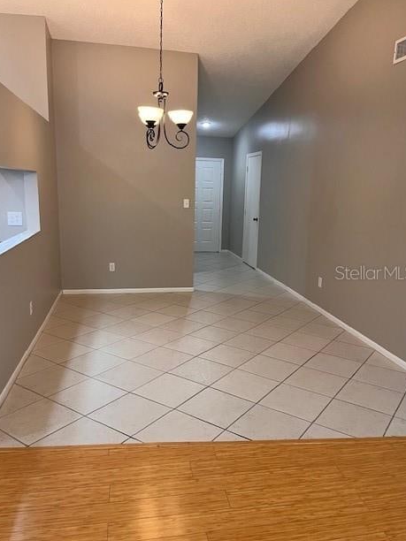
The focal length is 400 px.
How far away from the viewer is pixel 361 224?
3731 mm

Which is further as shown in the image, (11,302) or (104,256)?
(104,256)

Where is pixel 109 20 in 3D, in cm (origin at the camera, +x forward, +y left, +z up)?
(407, 96, 256)

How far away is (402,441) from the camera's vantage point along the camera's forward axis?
219 cm

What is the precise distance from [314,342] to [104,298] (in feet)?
8.67

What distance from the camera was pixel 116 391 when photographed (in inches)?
106

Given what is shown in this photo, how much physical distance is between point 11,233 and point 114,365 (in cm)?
165

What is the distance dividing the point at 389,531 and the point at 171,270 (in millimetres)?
4087

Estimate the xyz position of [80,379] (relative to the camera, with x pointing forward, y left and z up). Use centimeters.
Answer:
(285, 88, -79)

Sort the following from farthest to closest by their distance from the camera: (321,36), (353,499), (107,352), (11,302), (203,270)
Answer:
1. (203,270)
2. (321,36)
3. (107,352)
4. (11,302)
5. (353,499)

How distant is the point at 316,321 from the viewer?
14.1 feet

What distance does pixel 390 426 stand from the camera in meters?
2.37

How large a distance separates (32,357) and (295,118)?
4298 mm

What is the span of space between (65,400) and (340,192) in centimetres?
324

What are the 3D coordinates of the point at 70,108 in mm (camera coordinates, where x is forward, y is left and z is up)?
(4713, 1575, 1927)

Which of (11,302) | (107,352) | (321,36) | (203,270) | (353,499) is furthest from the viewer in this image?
(203,270)

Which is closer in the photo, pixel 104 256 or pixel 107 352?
pixel 107 352

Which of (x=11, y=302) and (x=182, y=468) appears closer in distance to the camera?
(x=182, y=468)

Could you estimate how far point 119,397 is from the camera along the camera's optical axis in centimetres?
262

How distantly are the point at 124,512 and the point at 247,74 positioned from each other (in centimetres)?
538

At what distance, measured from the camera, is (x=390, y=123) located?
10.8ft

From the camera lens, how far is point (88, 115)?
477 cm

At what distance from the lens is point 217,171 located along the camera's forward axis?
906cm
